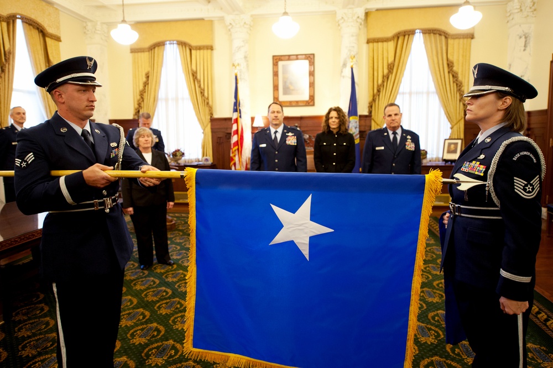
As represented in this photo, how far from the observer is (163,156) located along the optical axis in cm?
359

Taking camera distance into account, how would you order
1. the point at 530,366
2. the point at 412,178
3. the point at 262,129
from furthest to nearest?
the point at 262,129
the point at 530,366
the point at 412,178

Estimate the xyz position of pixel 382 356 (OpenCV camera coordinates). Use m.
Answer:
(0.45, 0.73, 1.35)

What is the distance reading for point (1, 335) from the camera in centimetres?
234

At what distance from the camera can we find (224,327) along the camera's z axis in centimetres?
148

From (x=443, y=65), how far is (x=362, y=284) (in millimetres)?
7333

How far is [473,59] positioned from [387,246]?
7.53 m

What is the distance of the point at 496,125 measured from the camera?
4.75 ft

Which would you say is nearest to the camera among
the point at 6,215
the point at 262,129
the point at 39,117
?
the point at 6,215

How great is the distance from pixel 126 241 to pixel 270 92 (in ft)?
21.4

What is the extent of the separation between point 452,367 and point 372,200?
1.39 meters

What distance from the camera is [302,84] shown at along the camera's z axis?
298 inches

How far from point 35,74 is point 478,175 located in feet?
26.2

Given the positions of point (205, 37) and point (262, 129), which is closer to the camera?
point (262, 129)

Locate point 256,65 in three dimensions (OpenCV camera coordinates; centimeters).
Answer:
(-48, -284, 766)

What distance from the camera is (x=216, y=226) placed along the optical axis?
148 centimetres

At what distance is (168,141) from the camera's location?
816 cm

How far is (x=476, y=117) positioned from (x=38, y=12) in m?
8.15

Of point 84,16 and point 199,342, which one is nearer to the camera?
point 199,342

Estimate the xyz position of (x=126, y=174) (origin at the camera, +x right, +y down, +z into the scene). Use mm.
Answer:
(-667, -41, 1427)

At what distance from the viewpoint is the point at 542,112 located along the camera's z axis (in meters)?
5.75

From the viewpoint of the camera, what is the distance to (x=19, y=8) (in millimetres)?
6004
